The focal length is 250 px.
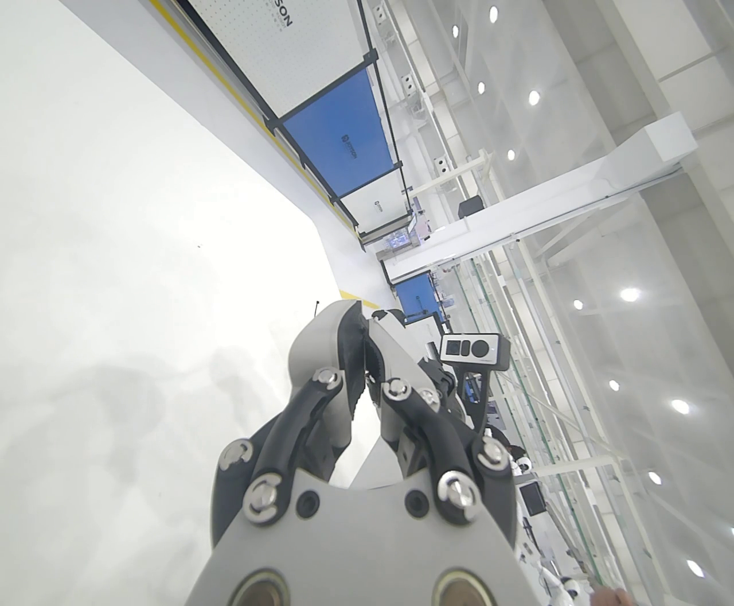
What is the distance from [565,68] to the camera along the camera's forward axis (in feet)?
8.889

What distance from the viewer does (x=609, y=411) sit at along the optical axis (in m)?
3.598

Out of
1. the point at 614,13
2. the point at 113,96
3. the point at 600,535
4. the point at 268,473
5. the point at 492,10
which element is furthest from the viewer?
the point at 600,535

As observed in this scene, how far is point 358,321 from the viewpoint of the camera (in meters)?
0.121

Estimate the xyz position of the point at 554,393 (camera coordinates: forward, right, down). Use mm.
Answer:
(4178, 3218, 1440)

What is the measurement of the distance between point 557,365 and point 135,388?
5.099 meters

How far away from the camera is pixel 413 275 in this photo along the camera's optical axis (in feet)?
11.265

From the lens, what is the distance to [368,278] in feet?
9.022

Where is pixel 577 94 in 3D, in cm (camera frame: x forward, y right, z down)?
(270.4, 231.7, -222.7)

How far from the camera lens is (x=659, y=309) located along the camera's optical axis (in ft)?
8.807

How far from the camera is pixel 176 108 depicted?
0.318 meters

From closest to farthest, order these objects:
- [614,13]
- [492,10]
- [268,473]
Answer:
[268,473] → [614,13] → [492,10]

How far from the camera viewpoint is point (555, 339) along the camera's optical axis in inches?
157.73

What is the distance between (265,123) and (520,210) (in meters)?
2.655

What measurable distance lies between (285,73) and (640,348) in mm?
4378

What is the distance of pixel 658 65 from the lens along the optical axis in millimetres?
2202

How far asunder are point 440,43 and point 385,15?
105.3 centimetres

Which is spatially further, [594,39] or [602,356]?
[602,356]

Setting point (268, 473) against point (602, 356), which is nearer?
point (268, 473)

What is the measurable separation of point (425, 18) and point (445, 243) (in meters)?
3.694

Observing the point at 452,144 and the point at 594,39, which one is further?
the point at 452,144

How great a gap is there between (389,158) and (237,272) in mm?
2066

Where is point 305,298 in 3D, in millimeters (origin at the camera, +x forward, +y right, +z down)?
(483, -98, -13)
